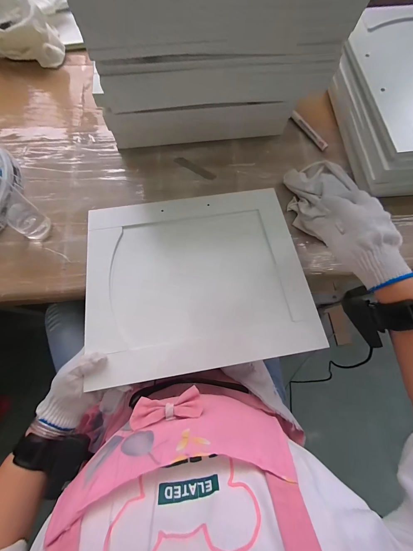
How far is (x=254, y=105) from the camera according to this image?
1.527 feet

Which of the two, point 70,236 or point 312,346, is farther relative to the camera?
point 70,236

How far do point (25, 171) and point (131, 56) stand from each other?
33.3 centimetres

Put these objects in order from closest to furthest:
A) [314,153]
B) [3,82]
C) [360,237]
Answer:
[360,237] → [314,153] → [3,82]

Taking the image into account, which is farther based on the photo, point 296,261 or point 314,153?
point 314,153

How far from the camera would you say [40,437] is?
32.6cm

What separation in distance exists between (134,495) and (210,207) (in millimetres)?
444

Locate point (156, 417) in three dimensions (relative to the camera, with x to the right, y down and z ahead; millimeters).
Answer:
(-63, 180, 293)

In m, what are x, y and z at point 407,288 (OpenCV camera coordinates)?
(0.253, 0.016, 0.291)

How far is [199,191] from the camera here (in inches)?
19.36

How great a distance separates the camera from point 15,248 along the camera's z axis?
462mm

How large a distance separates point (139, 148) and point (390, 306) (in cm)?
57.3

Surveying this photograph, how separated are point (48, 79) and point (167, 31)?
18.07 inches

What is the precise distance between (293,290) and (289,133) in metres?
0.399

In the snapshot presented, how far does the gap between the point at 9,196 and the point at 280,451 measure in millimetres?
609

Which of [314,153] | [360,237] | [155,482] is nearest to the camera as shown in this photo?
[155,482]

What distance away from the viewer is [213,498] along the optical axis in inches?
7.78

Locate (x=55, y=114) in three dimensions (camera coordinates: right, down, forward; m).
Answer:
(-0.387, -0.413, 0.594)

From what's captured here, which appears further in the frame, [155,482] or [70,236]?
[70,236]

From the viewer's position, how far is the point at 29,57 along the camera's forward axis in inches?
22.98

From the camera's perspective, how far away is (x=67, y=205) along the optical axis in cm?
48.0

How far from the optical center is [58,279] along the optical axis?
1.491 ft

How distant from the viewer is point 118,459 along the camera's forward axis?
0.754ft
